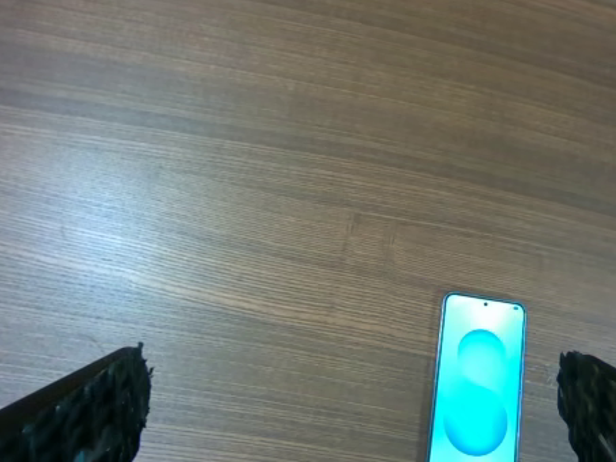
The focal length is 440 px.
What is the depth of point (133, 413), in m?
0.090
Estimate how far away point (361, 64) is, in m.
0.413
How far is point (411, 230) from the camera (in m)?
0.380
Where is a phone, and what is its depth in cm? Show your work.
Location: (480, 348)
Opposite edges: (436, 376), (521, 382)
Span in the image = sqrt((521 - 436)^2 + (382 - 376)^2) = 85 px
Actual span ≈ 7.0 cm
Depth = focal length * actual span / span in the image = 440 * 7.0 / 85 = 36.2 cm
